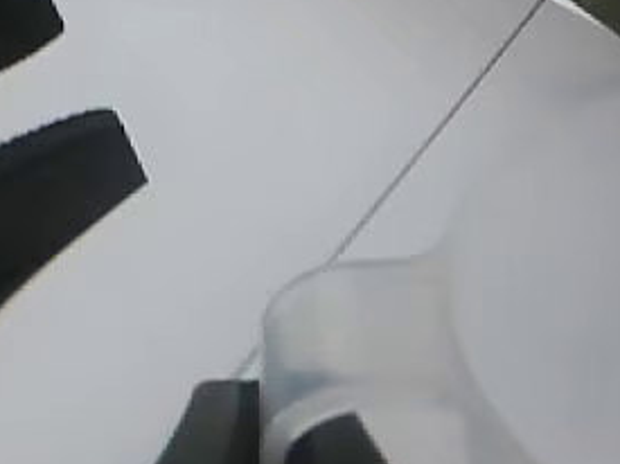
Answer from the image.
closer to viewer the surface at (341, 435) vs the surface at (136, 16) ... The surface at (341, 435)
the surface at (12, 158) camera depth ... 0.22 m
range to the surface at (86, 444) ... 0.49 m
